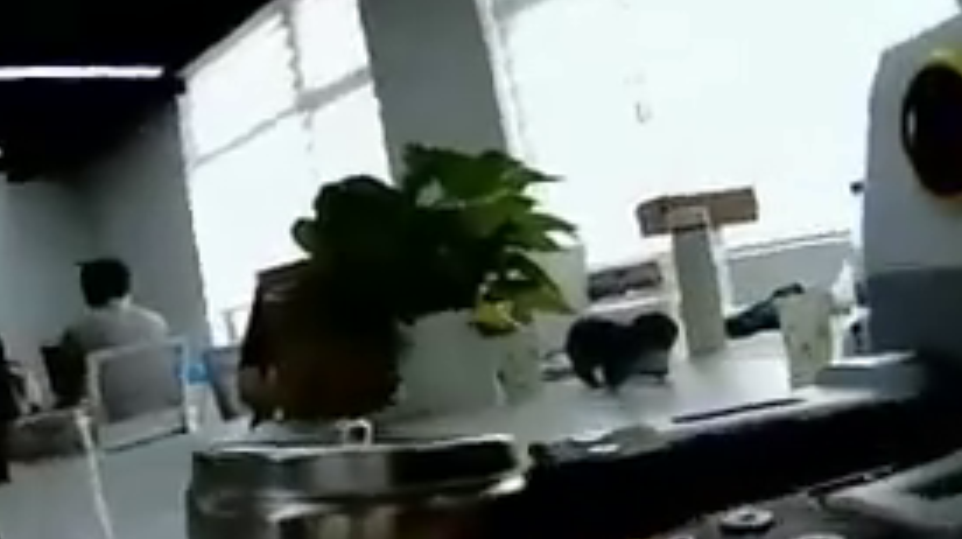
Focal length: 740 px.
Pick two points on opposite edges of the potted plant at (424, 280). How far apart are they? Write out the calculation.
Real span ≈ 36.7 cm
Endpoints: (295, 280), (550, 280)
Span in the image = 550 - 295 = 255 px
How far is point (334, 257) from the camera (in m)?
1.027
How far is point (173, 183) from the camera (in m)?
4.498
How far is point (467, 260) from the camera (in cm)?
96.4
